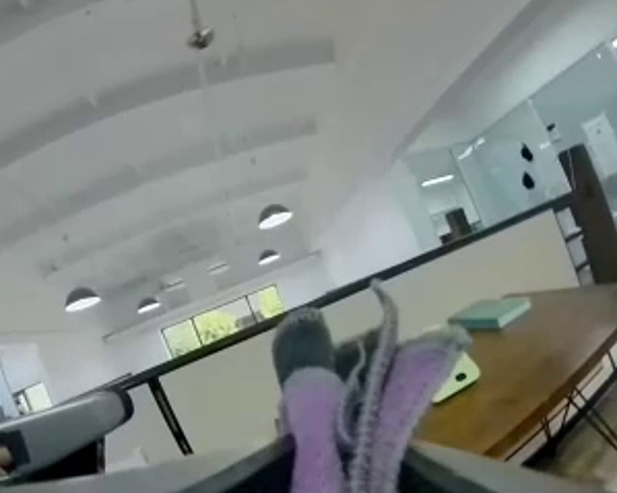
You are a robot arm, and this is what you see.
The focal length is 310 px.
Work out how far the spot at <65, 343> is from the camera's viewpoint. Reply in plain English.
I'd estimate 5.19 metres.
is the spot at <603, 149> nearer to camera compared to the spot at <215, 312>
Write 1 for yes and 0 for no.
1
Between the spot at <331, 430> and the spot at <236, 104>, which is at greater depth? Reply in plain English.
The spot at <236, 104>.
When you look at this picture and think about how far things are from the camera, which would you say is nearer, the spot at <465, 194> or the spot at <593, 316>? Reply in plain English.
It looks like the spot at <593, 316> is nearer.
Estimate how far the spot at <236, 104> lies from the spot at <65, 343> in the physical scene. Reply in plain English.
Around 5.48 metres.
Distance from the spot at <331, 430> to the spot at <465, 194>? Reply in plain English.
Around 5.10 metres, point to point.
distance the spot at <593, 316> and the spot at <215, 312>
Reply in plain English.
Around 6.51 metres, point to point.
